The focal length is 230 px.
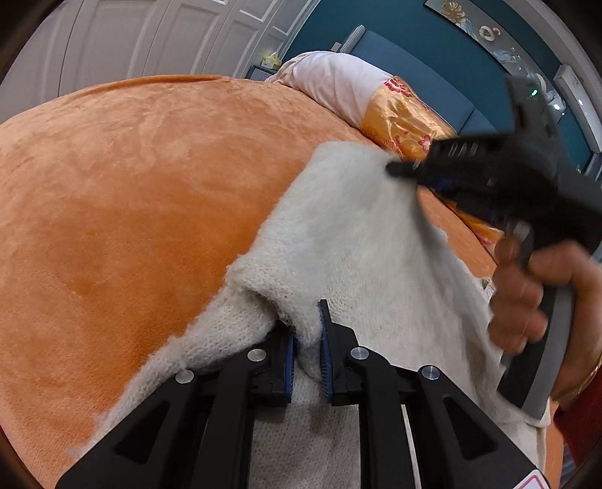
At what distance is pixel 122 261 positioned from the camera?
0.248ft

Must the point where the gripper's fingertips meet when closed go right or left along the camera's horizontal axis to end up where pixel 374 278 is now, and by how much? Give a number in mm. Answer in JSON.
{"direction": "right", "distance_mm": 46}

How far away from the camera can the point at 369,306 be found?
0.128 m

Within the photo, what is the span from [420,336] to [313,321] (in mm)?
88

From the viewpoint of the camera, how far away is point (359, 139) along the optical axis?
21.09 inches

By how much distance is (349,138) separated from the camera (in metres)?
0.469

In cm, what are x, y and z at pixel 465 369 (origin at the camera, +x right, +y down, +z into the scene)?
(12.9, 9.2, 13.2)

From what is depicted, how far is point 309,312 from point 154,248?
7.3 centimetres

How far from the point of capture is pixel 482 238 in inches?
23.41

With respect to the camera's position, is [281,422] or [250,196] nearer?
[281,422]

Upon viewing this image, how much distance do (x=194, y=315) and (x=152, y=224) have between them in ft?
0.165

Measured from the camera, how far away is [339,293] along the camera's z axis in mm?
122

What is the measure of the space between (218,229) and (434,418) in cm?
12.2

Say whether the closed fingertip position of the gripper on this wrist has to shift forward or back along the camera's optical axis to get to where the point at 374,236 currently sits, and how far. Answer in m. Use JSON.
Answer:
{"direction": "forward", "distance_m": 0.028}

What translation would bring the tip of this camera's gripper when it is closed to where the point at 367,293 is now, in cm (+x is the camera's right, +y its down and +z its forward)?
(3.9, -1.1, 0.2)

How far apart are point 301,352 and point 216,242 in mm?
65

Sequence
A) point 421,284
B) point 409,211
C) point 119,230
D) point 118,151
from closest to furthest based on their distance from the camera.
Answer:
1. point 119,230
2. point 118,151
3. point 421,284
4. point 409,211

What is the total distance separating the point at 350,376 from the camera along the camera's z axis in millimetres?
69

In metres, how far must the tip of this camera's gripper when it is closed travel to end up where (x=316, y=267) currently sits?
0.030

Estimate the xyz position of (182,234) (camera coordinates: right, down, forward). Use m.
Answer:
(-0.058, -0.009, 0.101)

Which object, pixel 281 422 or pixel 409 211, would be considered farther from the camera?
pixel 409 211

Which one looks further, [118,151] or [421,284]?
[421,284]

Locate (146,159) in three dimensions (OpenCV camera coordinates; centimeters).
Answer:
(-10.2, -6.1, 11.8)

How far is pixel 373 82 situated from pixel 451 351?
2.435 feet

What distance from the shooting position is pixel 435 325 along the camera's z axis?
144 mm

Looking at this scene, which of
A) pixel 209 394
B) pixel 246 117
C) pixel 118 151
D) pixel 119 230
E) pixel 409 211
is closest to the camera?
pixel 209 394

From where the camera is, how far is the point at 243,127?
22.1cm
